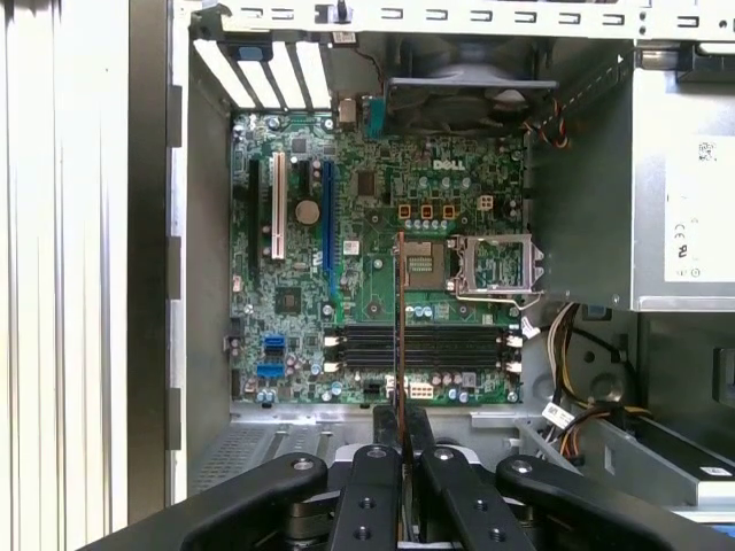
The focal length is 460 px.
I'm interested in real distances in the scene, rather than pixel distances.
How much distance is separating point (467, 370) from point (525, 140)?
0.663 ft

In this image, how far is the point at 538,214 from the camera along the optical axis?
1.211 feet

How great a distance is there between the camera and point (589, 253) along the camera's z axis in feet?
0.938

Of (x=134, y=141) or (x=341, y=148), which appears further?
(x=341, y=148)

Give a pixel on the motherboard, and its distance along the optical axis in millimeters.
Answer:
(346, 288), 380 millimeters

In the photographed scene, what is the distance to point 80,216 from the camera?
39.2cm

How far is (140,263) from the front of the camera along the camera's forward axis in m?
0.223

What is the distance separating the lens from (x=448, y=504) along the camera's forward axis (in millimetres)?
91

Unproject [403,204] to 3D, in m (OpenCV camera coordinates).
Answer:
(0.029, -0.063, 0.379)

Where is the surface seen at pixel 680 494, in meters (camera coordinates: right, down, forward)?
(0.176, 0.121, 0.253)

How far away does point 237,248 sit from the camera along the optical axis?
378 millimetres

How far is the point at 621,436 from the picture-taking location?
313 millimetres

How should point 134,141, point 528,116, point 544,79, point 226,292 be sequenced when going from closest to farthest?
1. point 134,141
2. point 544,79
3. point 528,116
4. point 226,292

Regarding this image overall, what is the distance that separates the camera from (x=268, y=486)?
0.325ft

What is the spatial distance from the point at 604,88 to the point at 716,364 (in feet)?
0.553

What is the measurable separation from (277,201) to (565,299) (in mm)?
231

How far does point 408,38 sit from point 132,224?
16.8 cm

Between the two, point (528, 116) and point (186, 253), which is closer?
point (186, 253)
